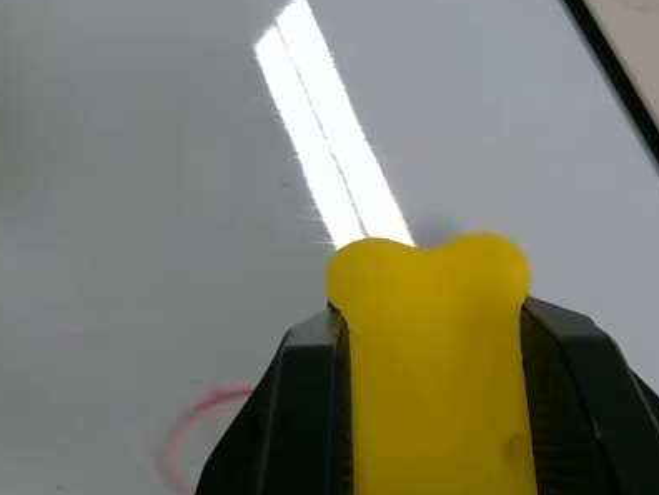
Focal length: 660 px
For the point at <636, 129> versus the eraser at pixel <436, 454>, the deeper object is the point at <636, 129>.
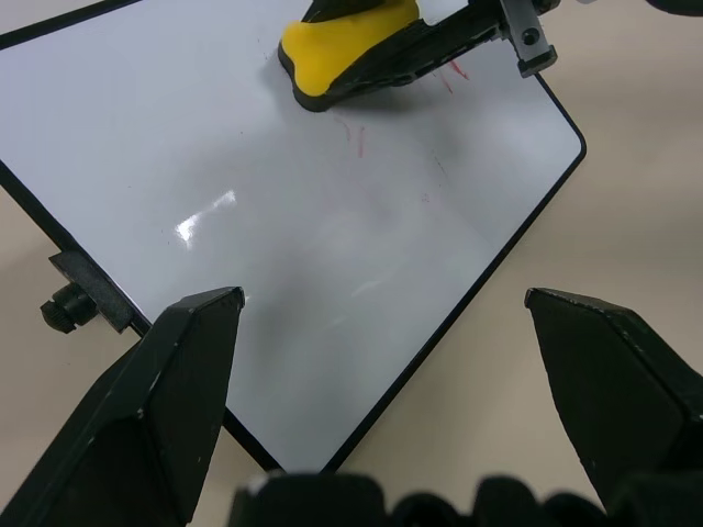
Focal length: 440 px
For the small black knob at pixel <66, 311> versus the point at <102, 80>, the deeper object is the point at <102, 80>.
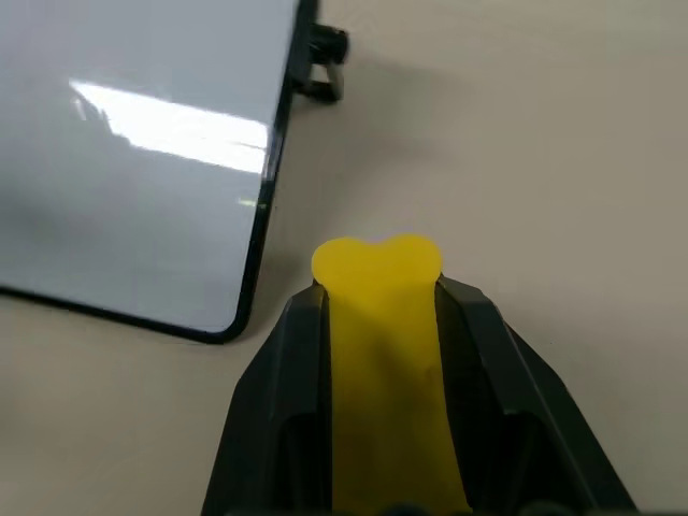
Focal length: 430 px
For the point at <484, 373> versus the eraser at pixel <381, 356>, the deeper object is the eraser at pixel <381, 356>.
